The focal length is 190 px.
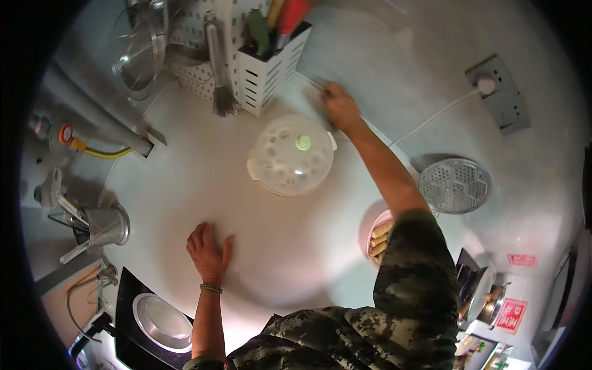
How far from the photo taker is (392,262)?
0.226m

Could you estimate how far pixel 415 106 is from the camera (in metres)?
0.347

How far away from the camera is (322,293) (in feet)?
1.529

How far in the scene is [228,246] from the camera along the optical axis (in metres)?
0.403

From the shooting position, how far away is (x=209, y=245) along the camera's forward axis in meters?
0.371

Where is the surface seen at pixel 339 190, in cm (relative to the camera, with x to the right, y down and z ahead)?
(8.6, -0.1, 50.9)

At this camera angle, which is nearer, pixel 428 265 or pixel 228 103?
pixel 428 265

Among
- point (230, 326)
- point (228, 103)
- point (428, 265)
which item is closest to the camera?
point (428, 265)

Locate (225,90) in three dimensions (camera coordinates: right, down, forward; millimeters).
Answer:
(-160, -196, 306)

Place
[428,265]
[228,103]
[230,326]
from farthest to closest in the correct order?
[230,326]
[228,103]
[428,265]

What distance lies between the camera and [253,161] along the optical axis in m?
0.324

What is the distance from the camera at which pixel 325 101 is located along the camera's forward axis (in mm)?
390

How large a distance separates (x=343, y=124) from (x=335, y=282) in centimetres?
41.6

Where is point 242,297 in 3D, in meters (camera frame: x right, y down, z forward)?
(-0.171, 0.282, 0.418)

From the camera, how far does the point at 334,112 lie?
0.381m

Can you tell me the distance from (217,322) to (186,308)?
136 mm

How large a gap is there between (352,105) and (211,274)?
0.494 metres

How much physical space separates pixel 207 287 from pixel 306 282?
25.4 centimetres

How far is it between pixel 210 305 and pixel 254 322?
171mm

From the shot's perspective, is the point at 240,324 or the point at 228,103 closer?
the point at 228,103

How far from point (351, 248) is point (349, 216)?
0.304ft

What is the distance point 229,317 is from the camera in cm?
40.4
